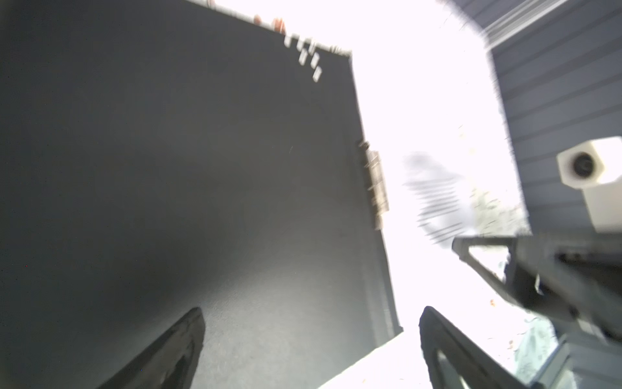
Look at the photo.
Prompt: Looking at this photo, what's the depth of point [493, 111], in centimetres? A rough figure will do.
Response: 51 cm.

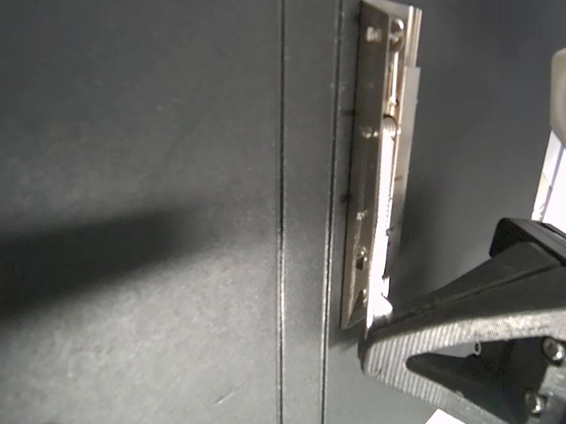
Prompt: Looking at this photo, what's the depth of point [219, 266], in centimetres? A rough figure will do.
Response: 10 cm.

